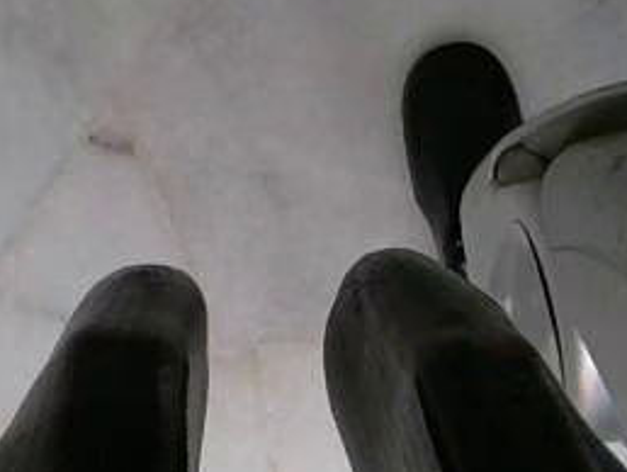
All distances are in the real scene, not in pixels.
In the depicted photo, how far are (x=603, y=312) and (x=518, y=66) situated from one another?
1.425 ft

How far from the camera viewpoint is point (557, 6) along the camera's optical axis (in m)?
0.62

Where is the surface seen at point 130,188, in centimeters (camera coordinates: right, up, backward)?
(-12.2, 3.1, -64.6)

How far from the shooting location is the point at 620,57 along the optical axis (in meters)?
0.63

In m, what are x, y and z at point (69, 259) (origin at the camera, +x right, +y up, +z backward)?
(-0.165, -0.016, -0.656)

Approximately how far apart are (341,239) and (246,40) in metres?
0.14

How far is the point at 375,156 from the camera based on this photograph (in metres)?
0.64

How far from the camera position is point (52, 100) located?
0.64 metres

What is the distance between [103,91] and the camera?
63.7 cm

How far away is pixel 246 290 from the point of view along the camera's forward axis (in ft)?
2.14

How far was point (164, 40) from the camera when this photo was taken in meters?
0.63

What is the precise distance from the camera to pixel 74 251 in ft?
2.15

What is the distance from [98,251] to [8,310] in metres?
0.08

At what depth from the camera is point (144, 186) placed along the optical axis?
646 millimetres

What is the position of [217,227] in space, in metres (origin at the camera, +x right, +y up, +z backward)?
(-0.064, 0.006, -0.647)
